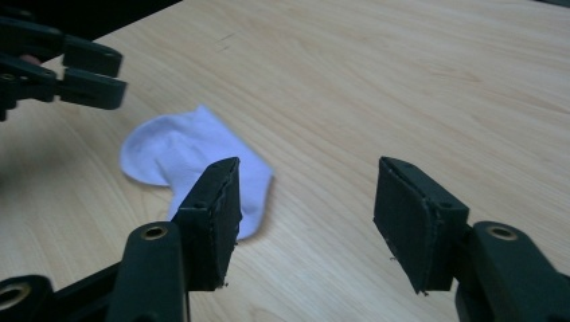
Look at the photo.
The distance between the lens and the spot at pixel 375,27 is 34.7 cm.
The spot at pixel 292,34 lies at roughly 35.3 cm from the camera.
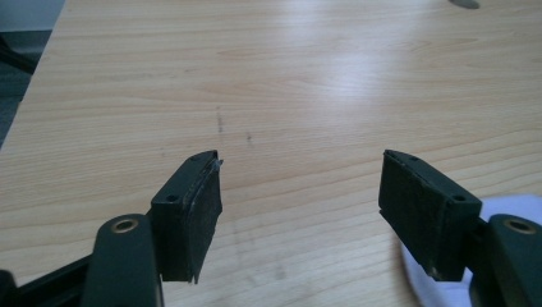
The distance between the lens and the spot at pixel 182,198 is 7.0 cm.
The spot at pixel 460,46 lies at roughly 33.6 cm from the camera.
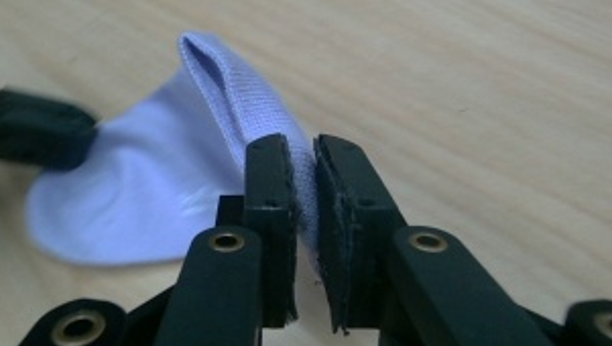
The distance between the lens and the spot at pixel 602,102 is 18.5 cm.
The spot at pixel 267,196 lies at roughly 7.9 cm from the camera.
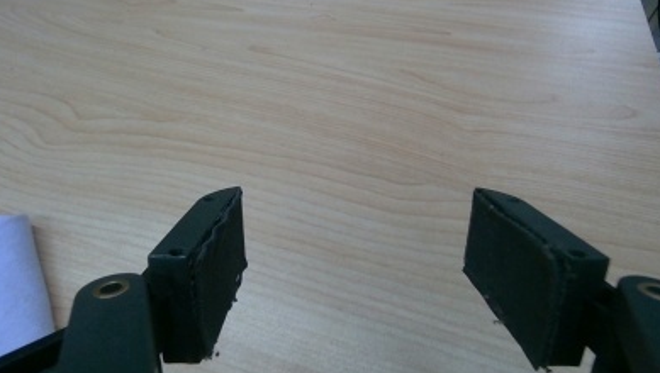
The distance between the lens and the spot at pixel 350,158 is 20.2 cm.
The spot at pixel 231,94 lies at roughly 24.4 cm from the camera.
